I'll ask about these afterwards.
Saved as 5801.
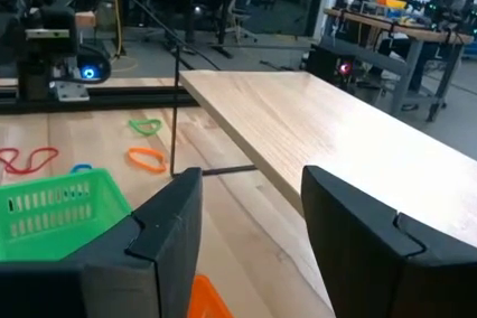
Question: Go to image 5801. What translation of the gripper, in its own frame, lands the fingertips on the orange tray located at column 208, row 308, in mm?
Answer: left: 23, down: 157, forward: 101

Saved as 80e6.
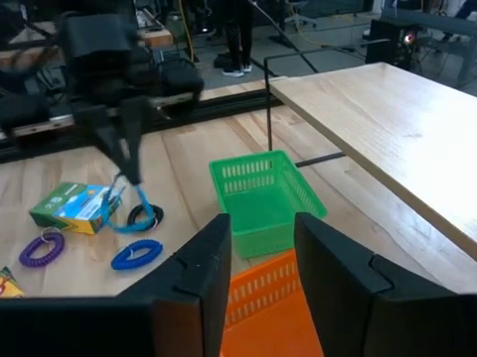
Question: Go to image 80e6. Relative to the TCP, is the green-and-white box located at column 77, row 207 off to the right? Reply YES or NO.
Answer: NO.

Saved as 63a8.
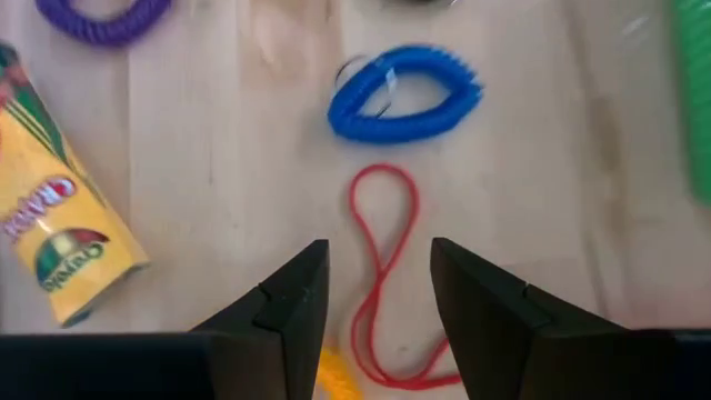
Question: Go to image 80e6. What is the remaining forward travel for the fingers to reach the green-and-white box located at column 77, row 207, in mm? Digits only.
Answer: 300

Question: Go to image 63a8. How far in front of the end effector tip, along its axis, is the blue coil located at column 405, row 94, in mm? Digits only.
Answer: 57

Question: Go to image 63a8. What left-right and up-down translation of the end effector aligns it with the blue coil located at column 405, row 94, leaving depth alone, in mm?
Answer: right: 9, up: 43

